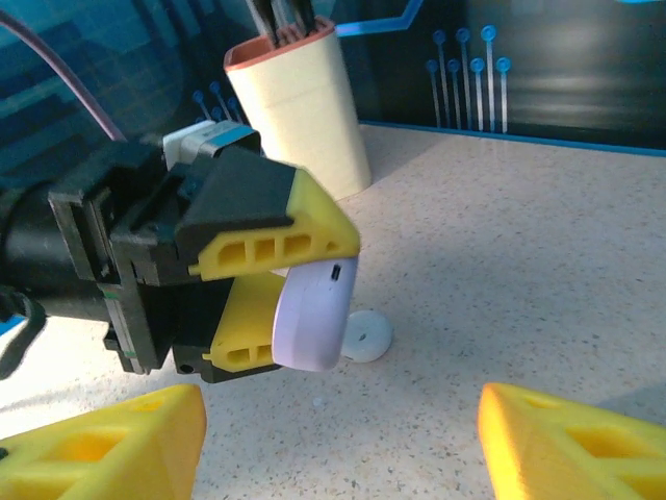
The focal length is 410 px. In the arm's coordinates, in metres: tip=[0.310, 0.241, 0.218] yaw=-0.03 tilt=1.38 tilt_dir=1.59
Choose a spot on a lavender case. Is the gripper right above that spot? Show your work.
Lavender case: at (317, 313)
Going straight down, the gripper lands: below the picture
Offset right in the picture ≈ -0.016 m
Offset up in the picture ≈ 0.056 m
Picture right, in the arm's axes = (cos(yaw), sin(yaw)) = (cos(-0.03), sin(-0.03)) = (1.000, -0.030)
Picture up, in the arm's axes = (-sin(yaw), cos(yaw)) = (0.030, 1.000)
Move = offset right · picture right + offset up · picture up = -0.016 · (1.000, -0.030) + 0.056 · (0.030, 1.000) = (-0.014, 0.056) m
Goal = tip + move = (0.310, 0.241) + (-0.014, 0.056) = (0.296, 0.297) m
Length of the move = √((-0.014)² + 0.056²) = 0.058 m
Lined up (within 0.02 m)? 0.058 ≥ 0.02, so no
